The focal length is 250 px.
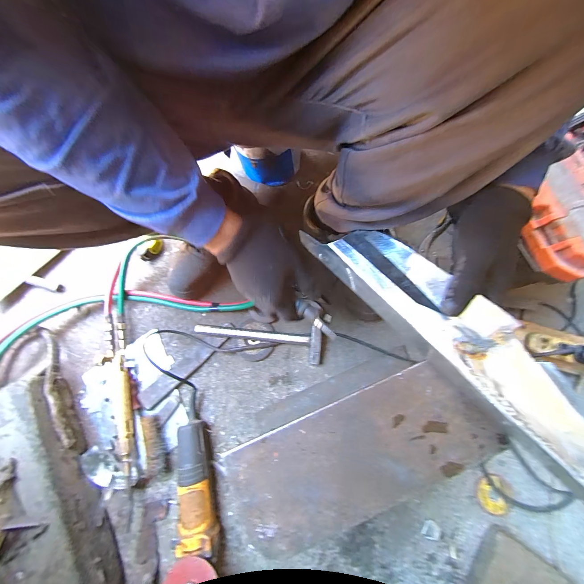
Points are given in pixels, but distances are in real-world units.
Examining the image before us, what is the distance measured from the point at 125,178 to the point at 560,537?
892mm

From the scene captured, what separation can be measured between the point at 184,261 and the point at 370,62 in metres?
0.49

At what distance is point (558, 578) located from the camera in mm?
430

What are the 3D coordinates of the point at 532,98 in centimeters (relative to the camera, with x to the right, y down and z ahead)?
(15.1, -12.1, 15.6)

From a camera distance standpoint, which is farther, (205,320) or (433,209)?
(205,320)

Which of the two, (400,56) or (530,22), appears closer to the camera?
(530,22)

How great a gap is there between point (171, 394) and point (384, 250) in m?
0.53

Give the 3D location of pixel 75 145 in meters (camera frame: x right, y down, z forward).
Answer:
(-0.171, -0.116, 0.197)

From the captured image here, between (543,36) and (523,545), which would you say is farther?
(523,545)

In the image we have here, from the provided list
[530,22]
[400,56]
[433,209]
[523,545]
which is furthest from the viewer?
[523,545]

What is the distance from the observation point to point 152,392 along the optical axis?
1.789ft

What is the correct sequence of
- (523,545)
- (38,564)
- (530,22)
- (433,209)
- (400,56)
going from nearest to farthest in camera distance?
(530,22)
(400,56)
(433,209)
(38,564)
(523,545)

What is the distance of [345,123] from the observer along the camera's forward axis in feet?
0.89

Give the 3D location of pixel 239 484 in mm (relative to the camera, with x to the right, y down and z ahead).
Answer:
(-61, 223, 289)

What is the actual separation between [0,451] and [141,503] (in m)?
0.27

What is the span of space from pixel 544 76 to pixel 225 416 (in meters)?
0.63

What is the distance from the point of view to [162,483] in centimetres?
51.9

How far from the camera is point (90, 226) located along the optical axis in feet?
1.06

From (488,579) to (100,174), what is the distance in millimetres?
811

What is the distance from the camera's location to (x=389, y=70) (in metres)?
0.19

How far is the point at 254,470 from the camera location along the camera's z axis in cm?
29.2

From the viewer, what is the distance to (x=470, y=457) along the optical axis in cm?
28.9

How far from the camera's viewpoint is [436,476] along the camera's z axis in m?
0.29
